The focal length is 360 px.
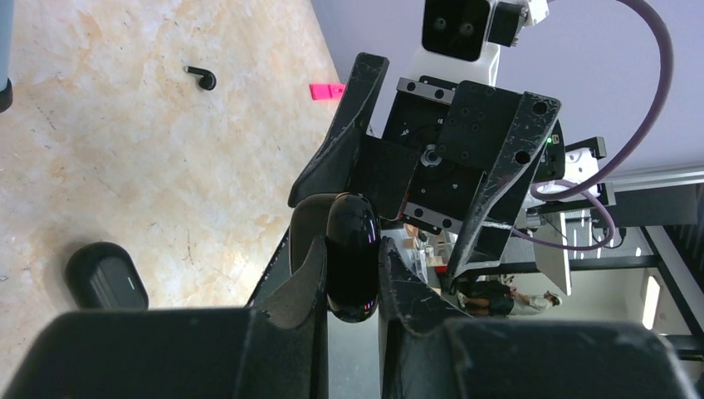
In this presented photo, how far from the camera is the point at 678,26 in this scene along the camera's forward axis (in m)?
0.570

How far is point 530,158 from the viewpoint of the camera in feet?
0.630

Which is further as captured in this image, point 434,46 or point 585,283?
point 585,283

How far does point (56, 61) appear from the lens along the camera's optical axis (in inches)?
9.50

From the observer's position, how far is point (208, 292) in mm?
339

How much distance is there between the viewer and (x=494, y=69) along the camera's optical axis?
0.804ft

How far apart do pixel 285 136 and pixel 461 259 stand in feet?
1.258

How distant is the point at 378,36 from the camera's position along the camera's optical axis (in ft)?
2.213

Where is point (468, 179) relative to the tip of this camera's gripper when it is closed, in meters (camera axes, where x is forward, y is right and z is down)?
(0.088, 0.073, -0.033)

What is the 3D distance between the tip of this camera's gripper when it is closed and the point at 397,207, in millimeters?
94

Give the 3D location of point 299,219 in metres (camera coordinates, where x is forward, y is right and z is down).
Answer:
(0.161, -0.026, 0.009)

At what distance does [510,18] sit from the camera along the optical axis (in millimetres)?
216

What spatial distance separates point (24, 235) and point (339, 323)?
16.80 inches

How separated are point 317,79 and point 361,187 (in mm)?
419

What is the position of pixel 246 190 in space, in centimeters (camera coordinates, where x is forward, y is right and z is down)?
(40.6, -12.7, -1.0)

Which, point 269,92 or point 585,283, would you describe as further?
point 585,283

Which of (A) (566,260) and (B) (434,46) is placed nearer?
(B) (434,46)

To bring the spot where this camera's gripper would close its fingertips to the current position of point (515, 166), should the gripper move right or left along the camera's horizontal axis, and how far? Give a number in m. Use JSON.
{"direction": "right", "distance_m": 0.084}

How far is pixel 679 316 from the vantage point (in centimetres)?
375.7

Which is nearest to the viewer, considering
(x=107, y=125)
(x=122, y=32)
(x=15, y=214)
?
(x=15, y=214)

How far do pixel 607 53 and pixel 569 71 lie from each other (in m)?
0.060

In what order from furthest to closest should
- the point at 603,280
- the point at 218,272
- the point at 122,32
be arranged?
the point at 603,280 > the point at 218,272 > the point at 122,32

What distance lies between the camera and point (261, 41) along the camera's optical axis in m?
0.468

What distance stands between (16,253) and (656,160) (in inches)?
38.00

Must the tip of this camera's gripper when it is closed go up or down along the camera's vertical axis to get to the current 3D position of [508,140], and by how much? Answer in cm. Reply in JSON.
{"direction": "up", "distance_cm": 5.2}

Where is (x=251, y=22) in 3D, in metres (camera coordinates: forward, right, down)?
(0.452, -0.135, -0.225)

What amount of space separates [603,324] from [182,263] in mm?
337
